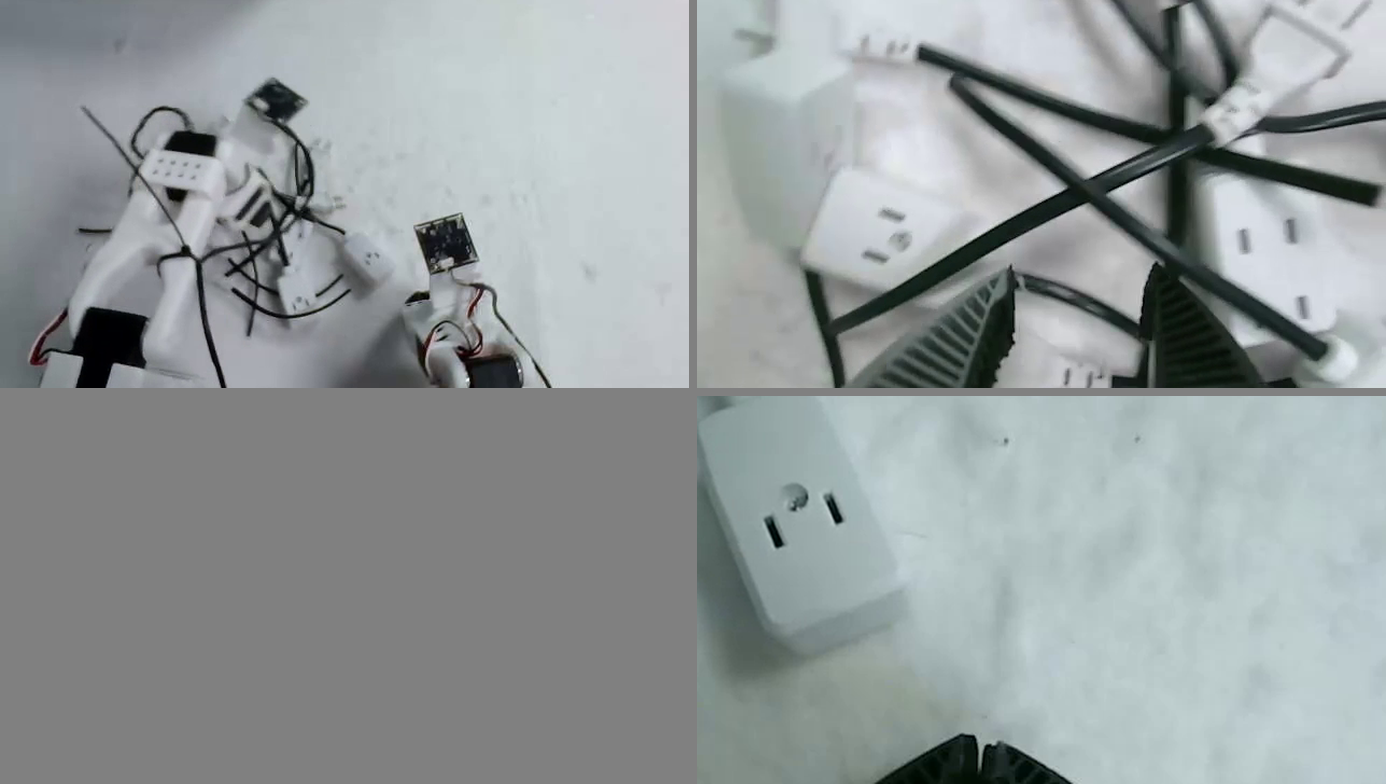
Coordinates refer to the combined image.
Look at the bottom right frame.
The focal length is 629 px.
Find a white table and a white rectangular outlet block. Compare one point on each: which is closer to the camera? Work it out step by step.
White table: pixel (1226, 553), depth ≈ 14.7 cm
White rectangular outlet block: pixel (803, 516), depth ≈ 12.5 cm
Comparison: 12.5 < 14.7
Closer to the camera: white rectangular outlet block
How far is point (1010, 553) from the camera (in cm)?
14.6
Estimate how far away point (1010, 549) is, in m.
0.15
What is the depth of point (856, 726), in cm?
14.1
